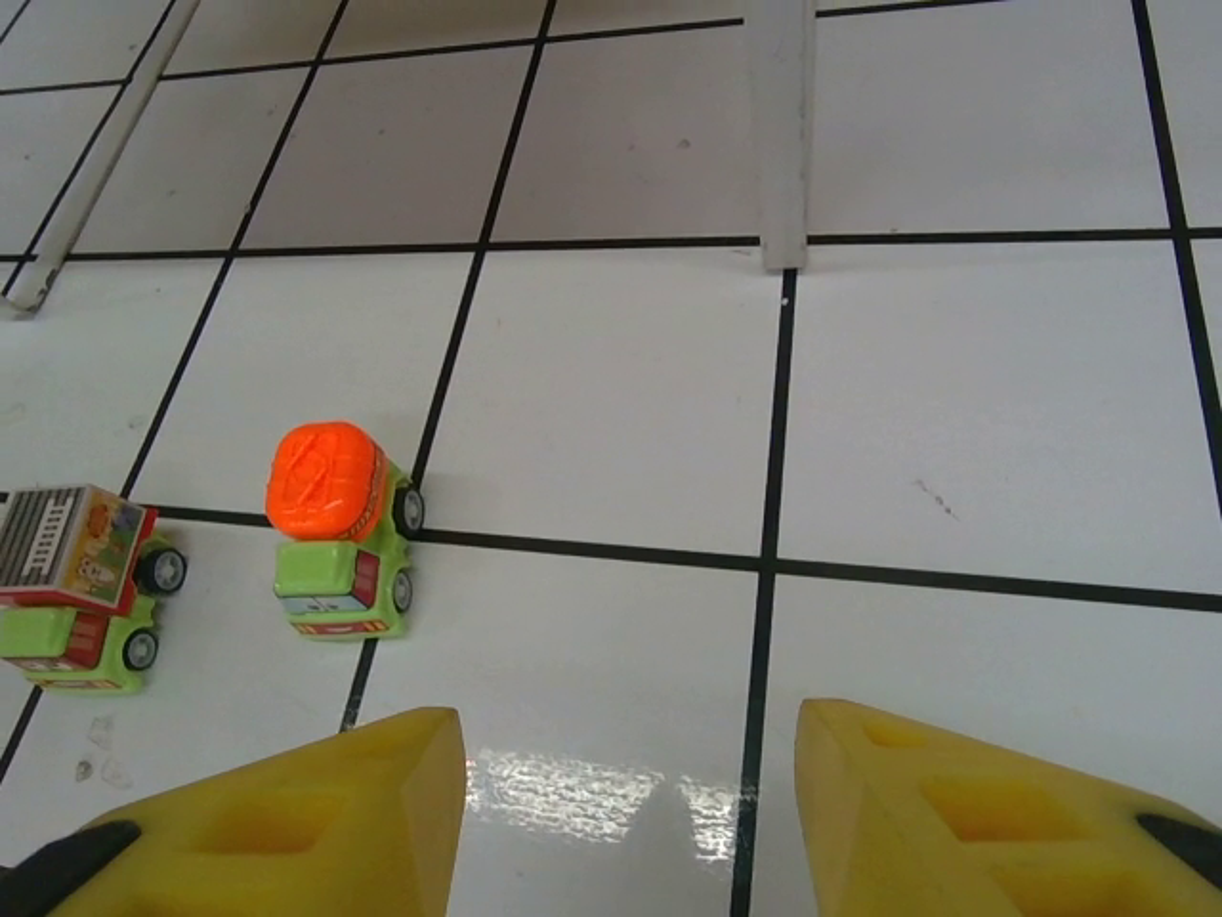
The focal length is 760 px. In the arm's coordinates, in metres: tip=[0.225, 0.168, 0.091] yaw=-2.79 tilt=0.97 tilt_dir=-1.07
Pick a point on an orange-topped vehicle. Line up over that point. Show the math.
Orange-topped vehicle: pixel (350, 511)
Spot straight below the gripper: (709, 795)
Offset right in the image ≈ -0.076 m
Offset up in the image ≈ 0.062 m
Image right, in the arm's axes = (cos(yaw), sin(yaw)) = (cos(-2.79), sin(-2.79)) = (-0.939, -0.344)
Image up, in the arm's axes = (-sin(yaw), cos(yaw)) = (0.344, -0.939)
Move = offset right * image right + offset up * image up = -0.076 * (-0.939, -0.344) + 0.062 * (0.344, -0.939) = (0.093, -0.032) m
Target = tip + move = (0.225, 0.168) + (0.093, -0.032) = (0.318, 0.136) m
Distance to move = sqrt(0.093^2 + (-0.032)^2) = 0.098 m
Lined up to begin with (within 0.02 m)? 0.098 >= 0.02, so no
